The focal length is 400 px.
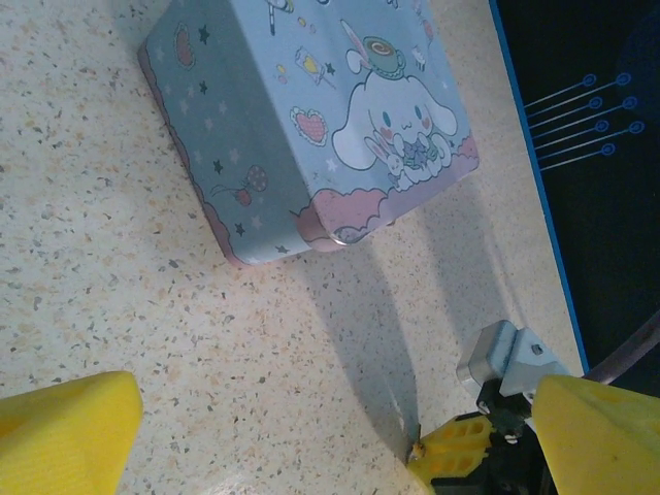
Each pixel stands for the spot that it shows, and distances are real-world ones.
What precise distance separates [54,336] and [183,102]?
0.11 metres

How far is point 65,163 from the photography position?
0.16 m

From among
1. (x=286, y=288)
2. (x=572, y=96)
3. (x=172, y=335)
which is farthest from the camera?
(x=572, y=96)

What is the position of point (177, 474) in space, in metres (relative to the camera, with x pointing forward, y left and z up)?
(0.169, 0.065, -0.097)

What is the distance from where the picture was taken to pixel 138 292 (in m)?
0.17

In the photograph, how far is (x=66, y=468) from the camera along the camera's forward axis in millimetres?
70

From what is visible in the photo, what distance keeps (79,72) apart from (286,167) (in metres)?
0.10

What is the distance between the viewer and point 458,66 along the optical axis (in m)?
0.48

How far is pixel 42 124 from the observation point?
0.523 feet

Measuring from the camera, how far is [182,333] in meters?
0.18

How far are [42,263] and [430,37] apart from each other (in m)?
0.25

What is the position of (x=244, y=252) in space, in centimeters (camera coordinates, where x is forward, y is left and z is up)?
(19.4, 4.1, -0.2)

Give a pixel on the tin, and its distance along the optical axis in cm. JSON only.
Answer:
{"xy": [310, 114], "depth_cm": 16.0}

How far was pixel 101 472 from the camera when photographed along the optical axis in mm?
80

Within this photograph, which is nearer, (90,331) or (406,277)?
(90,331)

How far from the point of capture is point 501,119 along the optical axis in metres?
0.56

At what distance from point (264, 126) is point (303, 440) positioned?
0.17 meters

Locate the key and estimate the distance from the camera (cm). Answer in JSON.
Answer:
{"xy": [418, 450], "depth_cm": 27.1}

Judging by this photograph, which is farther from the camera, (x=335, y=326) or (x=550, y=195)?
(x=550, y=195)
